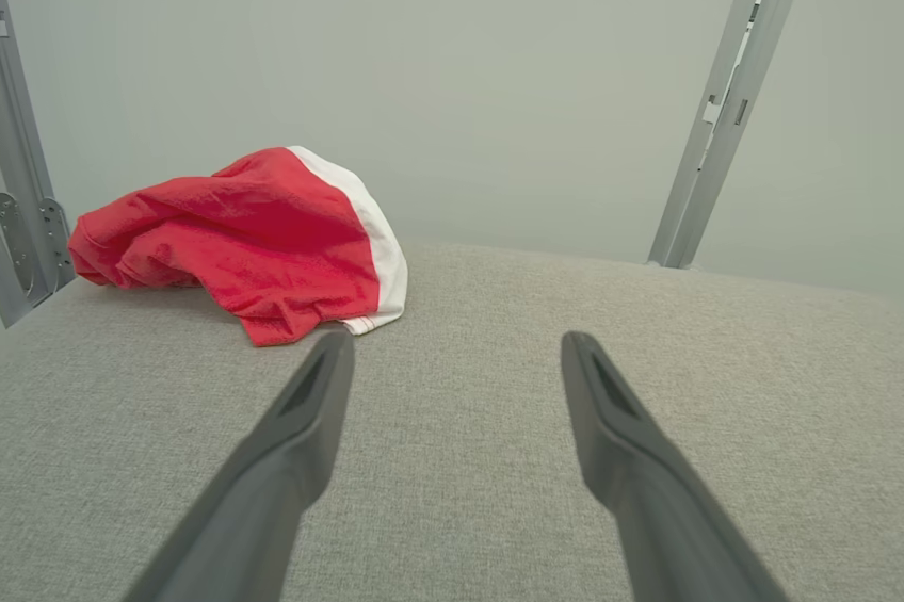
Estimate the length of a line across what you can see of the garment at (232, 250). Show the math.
Physical size ≈ 22.6 cm
Edge pixels: (76, 269), (391, 232)
Size in pixels = √((391 − 76)² + (269 − 232)²) = 317 px
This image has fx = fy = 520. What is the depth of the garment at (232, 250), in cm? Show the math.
Depth = focal length × physical size / size in pixels = 520 × 22.6 / 317 = 37.1 cm
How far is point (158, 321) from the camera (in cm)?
35.0
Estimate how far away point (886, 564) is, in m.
0.24
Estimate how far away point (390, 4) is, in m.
0.67
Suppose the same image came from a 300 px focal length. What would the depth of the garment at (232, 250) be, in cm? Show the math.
Depth = focal length × physical size / size in pixels = 300 × 22.6 / 317 = 21.4 cm
